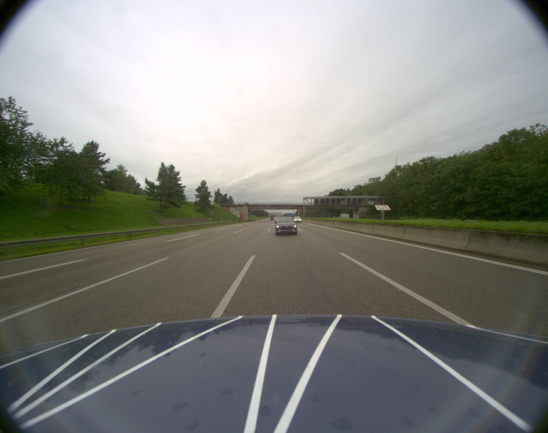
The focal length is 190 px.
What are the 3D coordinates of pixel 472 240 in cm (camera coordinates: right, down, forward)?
(706, 78, 689)

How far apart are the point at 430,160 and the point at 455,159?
9884 mm

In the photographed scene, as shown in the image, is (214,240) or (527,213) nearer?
(214,240)

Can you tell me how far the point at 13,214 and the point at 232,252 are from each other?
25.4 metres

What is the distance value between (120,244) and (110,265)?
7881 mm

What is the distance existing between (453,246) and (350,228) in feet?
35.3

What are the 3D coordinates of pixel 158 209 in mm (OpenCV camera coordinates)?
(-26231, -2134, 43477)

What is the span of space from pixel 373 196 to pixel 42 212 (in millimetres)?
72873

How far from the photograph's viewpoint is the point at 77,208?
25900mm

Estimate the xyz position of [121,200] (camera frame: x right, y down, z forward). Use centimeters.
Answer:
(-2882, -334, 3605)

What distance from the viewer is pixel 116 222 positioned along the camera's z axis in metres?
28.0

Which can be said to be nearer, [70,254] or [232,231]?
[70,254]

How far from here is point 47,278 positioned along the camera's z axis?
19.4 ft

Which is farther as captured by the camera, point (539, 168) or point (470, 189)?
point (470, 189)

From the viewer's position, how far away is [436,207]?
146ft

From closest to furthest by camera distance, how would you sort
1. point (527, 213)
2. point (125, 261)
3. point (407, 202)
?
point (125, 261), point (527, 213), point (407, 202)

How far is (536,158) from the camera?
27408 millimetres

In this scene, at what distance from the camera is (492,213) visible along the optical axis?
34.3 metres

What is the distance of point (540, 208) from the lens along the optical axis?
27560 millimetres

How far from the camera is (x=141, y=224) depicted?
105ft

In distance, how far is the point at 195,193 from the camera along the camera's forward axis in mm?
69951

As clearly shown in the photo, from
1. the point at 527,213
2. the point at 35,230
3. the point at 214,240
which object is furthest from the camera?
the point at 527,213

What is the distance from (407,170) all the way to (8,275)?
79218 millimetres
